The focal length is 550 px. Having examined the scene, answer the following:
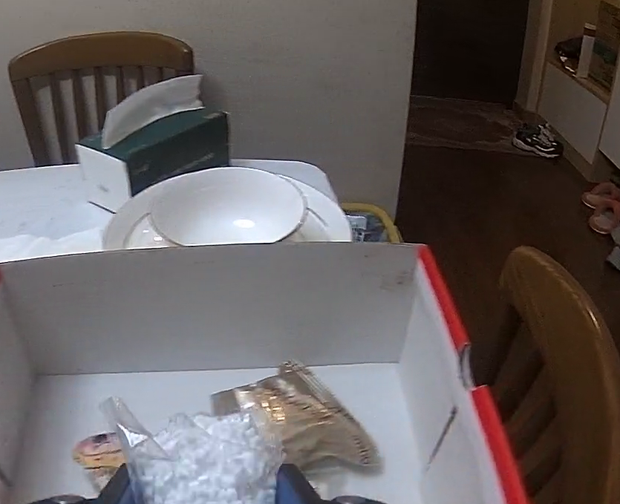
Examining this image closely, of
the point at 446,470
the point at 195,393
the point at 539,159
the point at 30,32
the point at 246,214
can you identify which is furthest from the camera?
the point at 539,159

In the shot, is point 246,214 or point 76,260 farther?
point 246,214

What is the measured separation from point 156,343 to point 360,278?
0.144 metres

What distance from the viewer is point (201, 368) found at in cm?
38.2

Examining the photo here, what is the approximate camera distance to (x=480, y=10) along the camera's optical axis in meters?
2.671

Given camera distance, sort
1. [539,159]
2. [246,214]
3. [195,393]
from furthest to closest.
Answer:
[539,159] → [246,214] → [195,393]

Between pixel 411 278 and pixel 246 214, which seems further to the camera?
pixel 246 214

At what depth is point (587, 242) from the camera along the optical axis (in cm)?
199.5

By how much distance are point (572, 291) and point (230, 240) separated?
292mm

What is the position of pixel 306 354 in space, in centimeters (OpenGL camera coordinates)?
(-0.2, -7.2, -38.4)

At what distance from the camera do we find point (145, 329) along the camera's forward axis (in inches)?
13.99

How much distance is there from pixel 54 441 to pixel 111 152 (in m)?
0.290

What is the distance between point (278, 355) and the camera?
38.3 centimetres

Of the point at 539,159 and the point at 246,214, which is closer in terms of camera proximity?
the point at 246,214

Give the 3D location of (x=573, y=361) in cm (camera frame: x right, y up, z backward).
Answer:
(22.2, -8.0, -41.7)

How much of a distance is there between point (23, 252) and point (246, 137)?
89.6 cm

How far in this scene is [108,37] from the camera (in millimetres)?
1089

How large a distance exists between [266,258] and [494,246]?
1.709 m

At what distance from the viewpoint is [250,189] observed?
436 millimetres

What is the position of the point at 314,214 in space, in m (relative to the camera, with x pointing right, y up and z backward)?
(0.004, 0.032, -0.473)

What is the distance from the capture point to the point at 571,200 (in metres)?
2.256

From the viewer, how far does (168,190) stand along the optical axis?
41.9 cm

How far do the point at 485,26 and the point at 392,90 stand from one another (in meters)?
1.835
